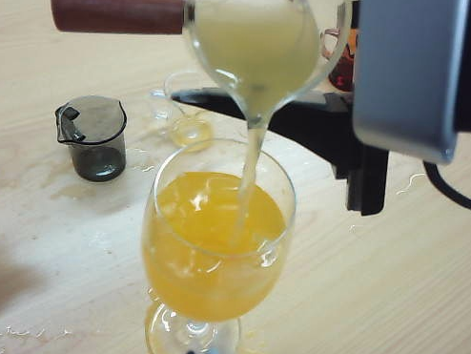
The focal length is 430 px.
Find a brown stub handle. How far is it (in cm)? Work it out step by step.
Position in the image: (86, 6)
Endpoints: (51, 2), (183, 11)
Span in pixels = √((183 − 51)² + (11 − 2)²) = 132 px
Real span ≈ 4.4 cm
Distance = focal length × real span / span in pixels = 430 × 4.4 / 132 = 14.3 cm
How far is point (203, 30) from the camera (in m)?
0.161
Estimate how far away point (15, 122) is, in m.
0.447
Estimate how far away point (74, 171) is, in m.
0.424
